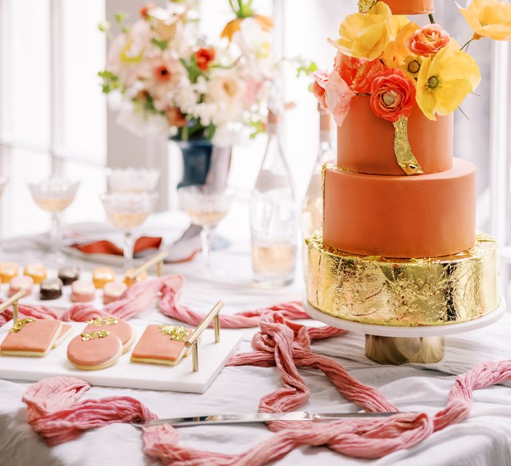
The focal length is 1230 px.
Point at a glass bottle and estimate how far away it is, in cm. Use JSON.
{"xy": [274, 214], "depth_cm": 193.3}
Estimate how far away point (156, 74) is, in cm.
207.2
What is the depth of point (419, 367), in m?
1.546
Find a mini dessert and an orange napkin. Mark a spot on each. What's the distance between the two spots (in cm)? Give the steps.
Mini dessert: at (161, 345), depth: about 155.5 cm
Orange napkin: at (116, 249), depth: about 210.1 cm
Gap in the image plane: about 16.4 cm
Depth gap = 210.1 - 155.5 = 54.6 cm
Straight-line distance = sqrt(gap in the image plane^2 + depth gap^2) = sqrt(16.4^2 + 54.6^2) = 57.0 cm
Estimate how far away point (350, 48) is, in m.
1.466
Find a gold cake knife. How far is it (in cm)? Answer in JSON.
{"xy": [261, 419], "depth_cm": 140.0}
